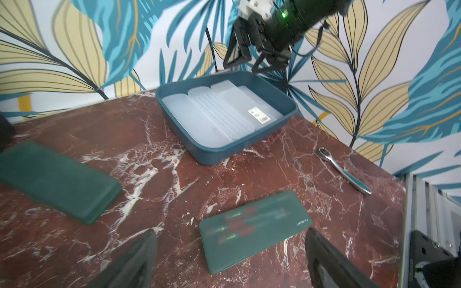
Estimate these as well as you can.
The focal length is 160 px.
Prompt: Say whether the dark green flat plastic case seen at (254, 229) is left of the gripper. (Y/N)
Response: N

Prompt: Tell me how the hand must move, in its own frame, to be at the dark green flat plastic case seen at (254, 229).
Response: right 4.1 cm, down 15.5 cm, forward 11.7 cm

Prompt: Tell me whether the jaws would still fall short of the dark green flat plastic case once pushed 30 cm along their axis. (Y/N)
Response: N

